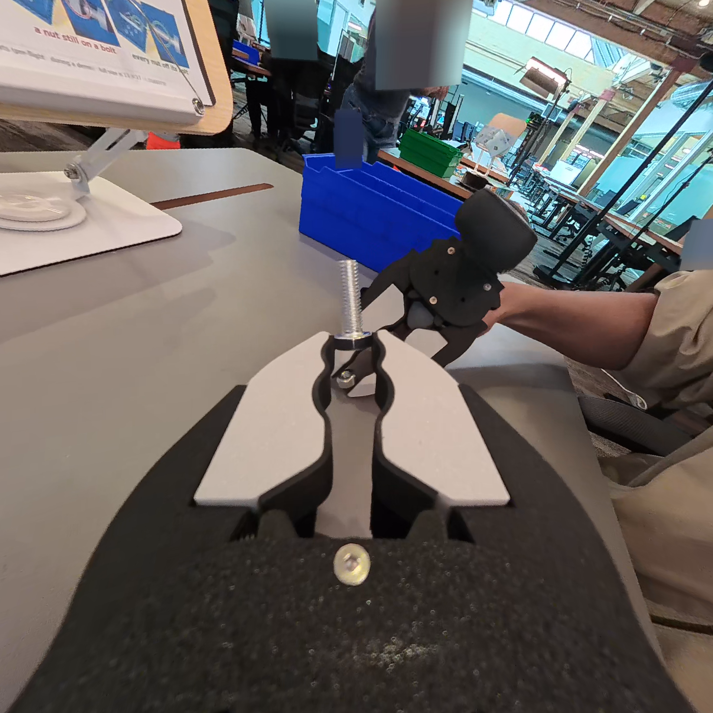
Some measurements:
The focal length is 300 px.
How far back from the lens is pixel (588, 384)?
approx. 201.2 cm
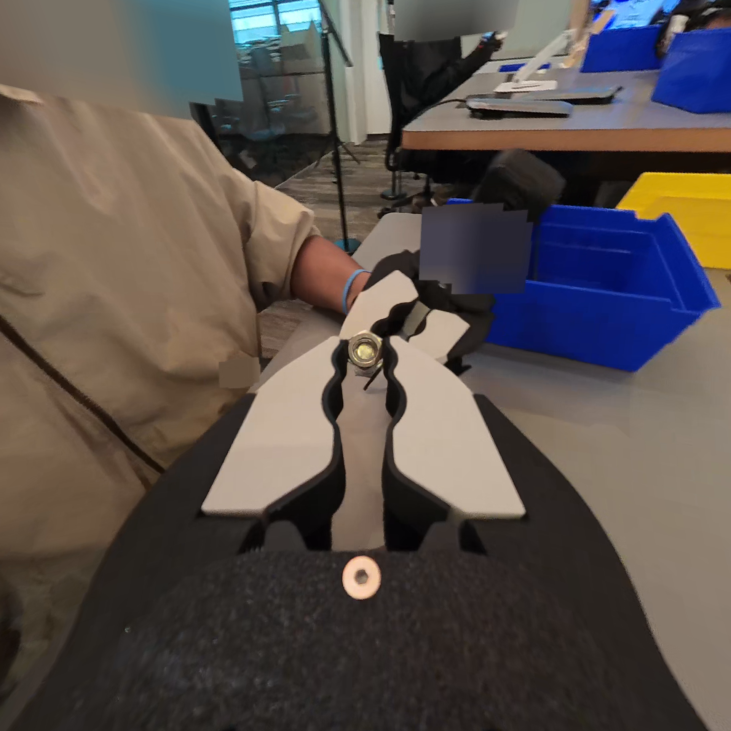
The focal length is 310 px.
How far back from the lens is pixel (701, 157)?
approx. 52.6 cm
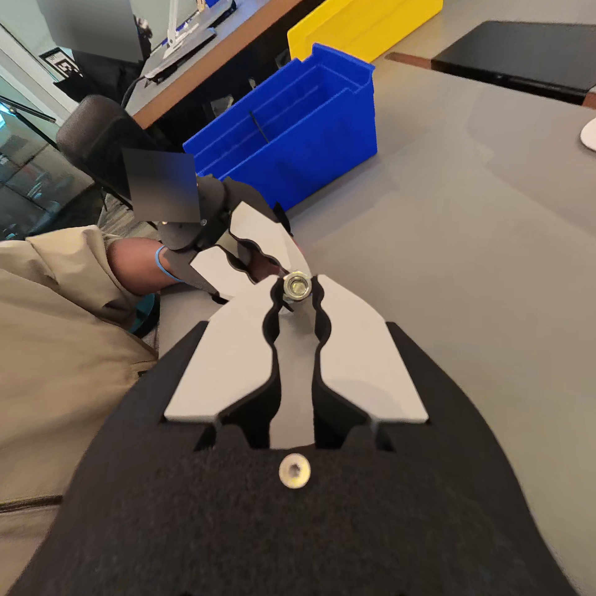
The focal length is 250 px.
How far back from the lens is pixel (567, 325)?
approx. 18.1 cm
